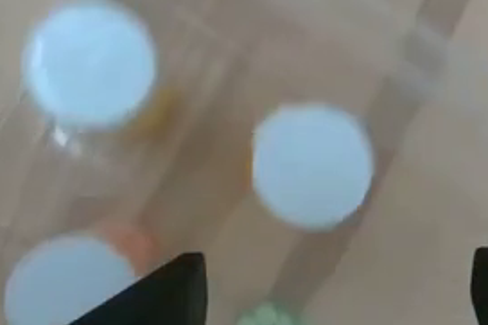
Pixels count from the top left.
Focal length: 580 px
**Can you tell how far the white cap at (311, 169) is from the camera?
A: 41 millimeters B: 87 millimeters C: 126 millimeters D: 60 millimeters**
C

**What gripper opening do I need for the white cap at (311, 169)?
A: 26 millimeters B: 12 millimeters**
A

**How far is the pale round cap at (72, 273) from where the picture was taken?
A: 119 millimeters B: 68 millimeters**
A

